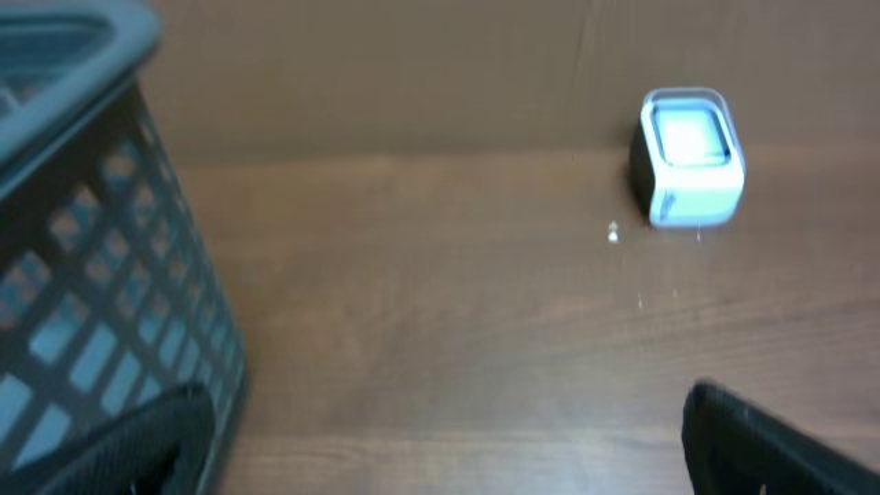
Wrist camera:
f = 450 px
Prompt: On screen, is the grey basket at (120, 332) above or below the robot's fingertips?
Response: above

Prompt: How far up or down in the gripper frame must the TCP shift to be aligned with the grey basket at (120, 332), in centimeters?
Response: down by 4.7cm

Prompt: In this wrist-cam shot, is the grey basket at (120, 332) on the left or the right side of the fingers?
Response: left

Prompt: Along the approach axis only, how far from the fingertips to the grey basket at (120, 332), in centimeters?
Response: 8.9cm

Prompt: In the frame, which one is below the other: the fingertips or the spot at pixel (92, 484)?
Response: the spot at pixel (92, 484)

